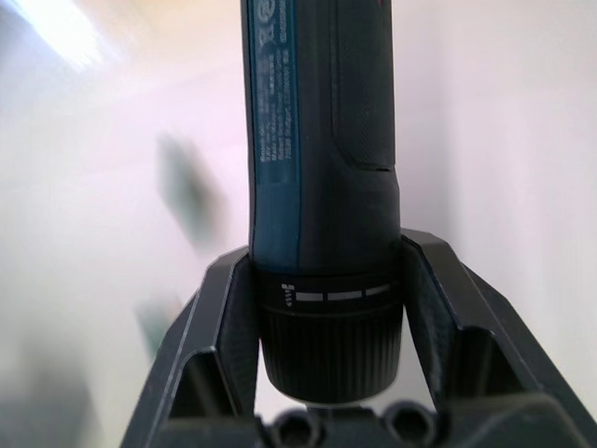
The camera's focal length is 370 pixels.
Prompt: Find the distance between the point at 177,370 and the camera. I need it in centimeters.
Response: 6 centimeters

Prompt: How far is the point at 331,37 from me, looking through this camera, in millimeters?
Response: 70 millimeters

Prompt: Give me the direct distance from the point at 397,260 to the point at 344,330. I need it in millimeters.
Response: 20 millimeters

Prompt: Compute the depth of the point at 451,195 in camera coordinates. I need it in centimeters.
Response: 19 centimeters

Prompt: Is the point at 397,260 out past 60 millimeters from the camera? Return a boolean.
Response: True

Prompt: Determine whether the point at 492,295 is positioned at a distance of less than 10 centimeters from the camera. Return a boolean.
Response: True

